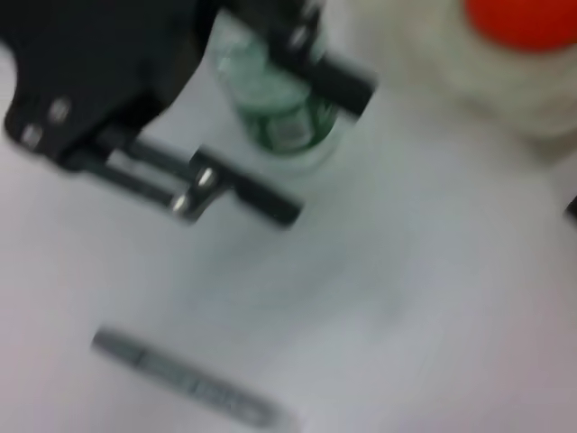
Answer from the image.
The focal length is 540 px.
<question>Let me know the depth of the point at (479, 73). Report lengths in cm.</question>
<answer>35.9</answer>
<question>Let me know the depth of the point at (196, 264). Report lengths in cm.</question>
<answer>33.8</answer>
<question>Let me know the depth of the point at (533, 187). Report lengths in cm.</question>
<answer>32.7</answer>
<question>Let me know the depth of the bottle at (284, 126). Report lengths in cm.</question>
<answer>29.1</answer>
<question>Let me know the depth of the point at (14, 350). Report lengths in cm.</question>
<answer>33.4</answer>
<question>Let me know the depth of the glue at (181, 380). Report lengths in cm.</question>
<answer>30.9</answer>
